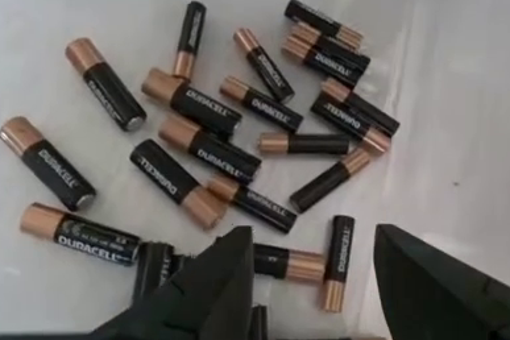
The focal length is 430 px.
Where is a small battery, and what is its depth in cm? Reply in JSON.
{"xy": [52, 166], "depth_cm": 18.1}
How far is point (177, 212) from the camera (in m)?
0.195
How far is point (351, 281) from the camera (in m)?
0.196
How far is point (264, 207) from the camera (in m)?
0.192
